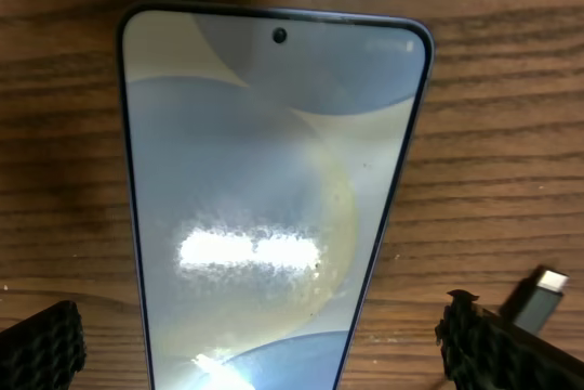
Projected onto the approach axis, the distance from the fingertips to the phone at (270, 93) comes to 2.6 centimeters.
